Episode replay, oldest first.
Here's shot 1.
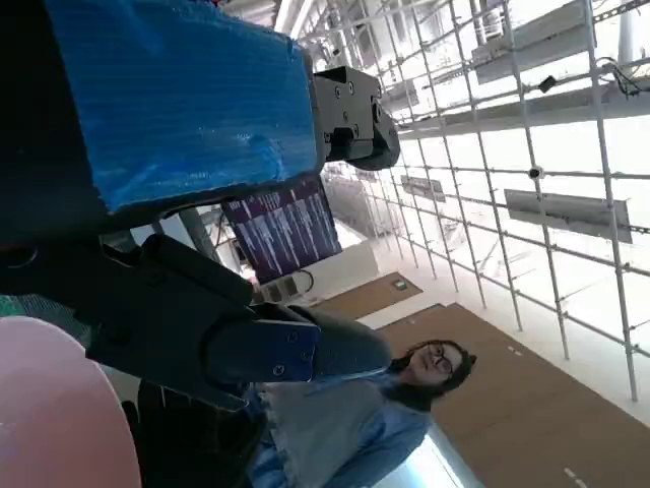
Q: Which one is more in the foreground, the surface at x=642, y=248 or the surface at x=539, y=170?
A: surface at x=642, y=248
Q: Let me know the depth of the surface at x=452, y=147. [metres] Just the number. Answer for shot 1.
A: 3.93
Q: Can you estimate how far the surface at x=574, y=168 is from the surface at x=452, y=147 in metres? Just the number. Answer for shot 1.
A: 1.40
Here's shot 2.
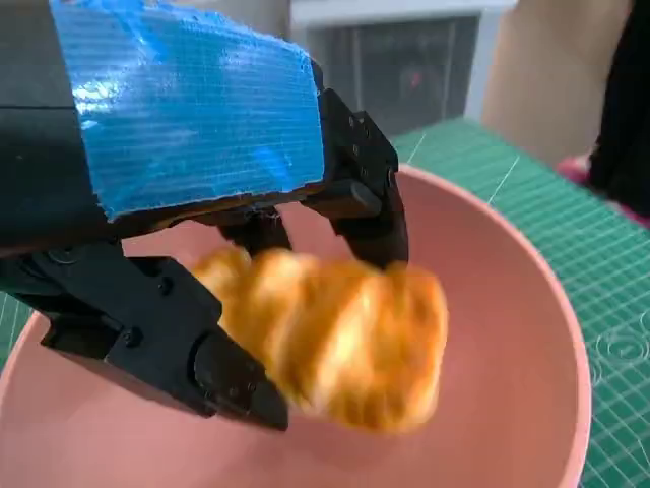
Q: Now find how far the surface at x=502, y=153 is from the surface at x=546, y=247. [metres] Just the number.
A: 0.12
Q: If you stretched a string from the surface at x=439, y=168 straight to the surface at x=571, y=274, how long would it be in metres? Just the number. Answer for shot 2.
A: 0.15
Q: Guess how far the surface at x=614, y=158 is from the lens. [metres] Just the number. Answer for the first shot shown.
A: 2.39
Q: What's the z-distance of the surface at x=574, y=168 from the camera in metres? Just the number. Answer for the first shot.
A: 2.67
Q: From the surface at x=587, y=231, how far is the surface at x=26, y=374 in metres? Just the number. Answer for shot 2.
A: 0.34
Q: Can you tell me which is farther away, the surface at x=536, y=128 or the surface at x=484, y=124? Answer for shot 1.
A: surface at x=484, y=124
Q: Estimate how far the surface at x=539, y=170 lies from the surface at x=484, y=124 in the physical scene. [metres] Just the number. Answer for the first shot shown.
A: 0.67
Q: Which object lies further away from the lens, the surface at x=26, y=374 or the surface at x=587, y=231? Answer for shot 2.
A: surface at x=587, y=231
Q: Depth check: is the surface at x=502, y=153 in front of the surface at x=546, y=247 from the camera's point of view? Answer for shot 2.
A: no
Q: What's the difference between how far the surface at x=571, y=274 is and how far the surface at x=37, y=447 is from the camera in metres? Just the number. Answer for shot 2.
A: 0.13
